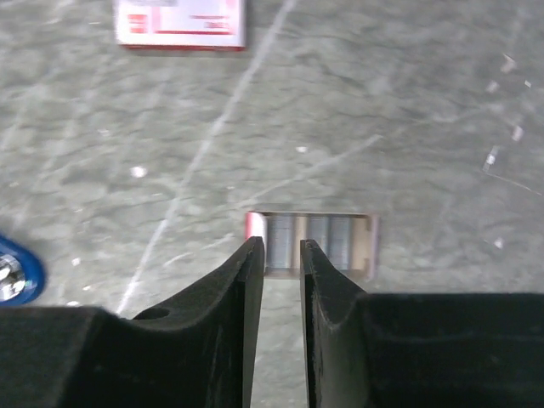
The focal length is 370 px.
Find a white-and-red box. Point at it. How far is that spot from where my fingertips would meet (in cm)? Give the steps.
Where the fingertips would meet: pixel (281, 248), depth ~ 14.9 cm
White-and-red box: pixel (165, 25), depth ~ 20.1 cm
Ahead = object depth - fingertip depth = 20.1 - 14.9 = 5.2 cm
Right of the fingertips ~ -6.6 cm
Down from the fingertips ~ -11.6 cm
Total distance = sqrt(ahead**2 + right**2 + down**2) = sqrt(5.2**2 + (-6.6)**2 + (-11.6)**2) = 14.3 cm
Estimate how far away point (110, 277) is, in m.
0.225
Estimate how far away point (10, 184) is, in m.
0.219
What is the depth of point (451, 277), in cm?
22.8
